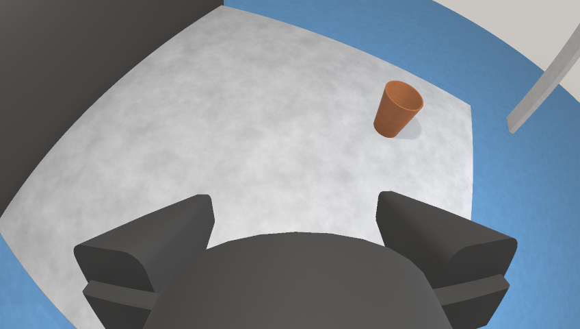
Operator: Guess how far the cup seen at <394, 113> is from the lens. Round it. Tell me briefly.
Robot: Relative to the camera, the cup seen at <394, 113> sits at a depth of 49 centimetres.
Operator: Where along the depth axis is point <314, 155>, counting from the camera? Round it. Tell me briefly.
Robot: Point <314, 155> lies at roughly 51 centimetres from the camera.
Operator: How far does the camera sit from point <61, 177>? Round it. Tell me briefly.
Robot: The distance between the lens and point <61, 177> is 41 centimetres.
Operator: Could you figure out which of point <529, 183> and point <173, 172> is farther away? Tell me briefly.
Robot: Of point <529, 183> and point <173, 172>, the camera is farther from point <529, 183>.
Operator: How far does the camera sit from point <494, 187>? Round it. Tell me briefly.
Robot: The distance from the camera to point <494, 187> is 149 centimetres.
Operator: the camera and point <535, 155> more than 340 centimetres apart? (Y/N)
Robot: N.
